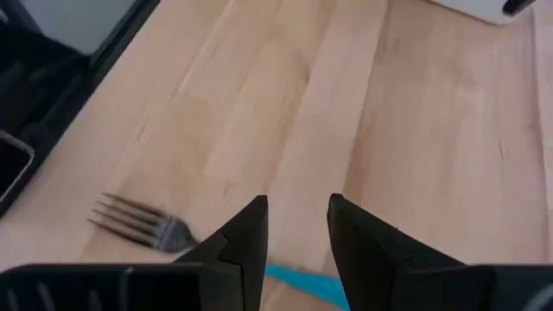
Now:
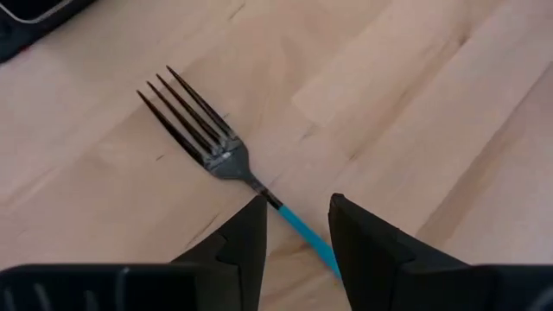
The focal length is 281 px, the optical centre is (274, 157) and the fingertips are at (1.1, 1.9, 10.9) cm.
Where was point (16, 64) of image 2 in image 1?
out of view
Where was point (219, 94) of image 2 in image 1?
[152, 194]
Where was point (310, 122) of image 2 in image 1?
[224, 182]
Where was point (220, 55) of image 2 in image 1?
[141, 168]
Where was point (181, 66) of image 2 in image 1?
[115, 188]
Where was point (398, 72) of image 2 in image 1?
[272, 118]
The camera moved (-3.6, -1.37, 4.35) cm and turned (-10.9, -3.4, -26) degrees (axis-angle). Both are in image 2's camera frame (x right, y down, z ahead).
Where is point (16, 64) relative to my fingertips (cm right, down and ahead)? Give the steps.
Match in image 1: out of view, so can't triangulate
Estimated depth ≈ 12.6 cm
Right of the camera = (x - centre x) × depth / focal length = (16 - 274) × 12.6 / 281 = -11.6 cm
Down from the camera = (y - centre y) × depth / focal length = (64 - 157) × 12.6 / 281 = -4.2 cm
From the fingertips = (right, down, depth) - fingertips = (-11.6, -4.2, 12.6) - (1.1, 1.9, 10.9) = (-12.7, -6.1, 1.7) cm
Between the fingers? no
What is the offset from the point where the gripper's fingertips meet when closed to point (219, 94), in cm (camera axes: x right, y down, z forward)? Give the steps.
Match in image 1: (152, 194)
Lens distortion: small
Corrected for the turn = (152, 194) rotated by (10.9, 3.4, 26) degrees = (178, 89)
Disparity in x = 178 - 219 = -41 px
Pixels from centre = 178 - 274 = -96 px
Depth = (focal length × move right - pixels from centre × move ahead) / disparity = (281 × (-3.6) - (-96) × 4.35) / (-41) = (-1011.6 - (-417.6)) / (-41) = -594 / (-41) = 14.5 cm
Right of the camera = (x - centre x) × depth / focal length = (219 - 274) × 14.5 / 281 = -2.8 cm
Down from the camera = (y - centre y) × depth / focal length = (94 - 157) × 14.5 / 281 = -3.3 cm
From the fingertips = (right, down, depth) - fingertips = (-2.8, -3.3, 14.5) - (1.1, 1.9, 10.9) = (-3.9, -5.2, 3.6) cm
Between the fingers? no
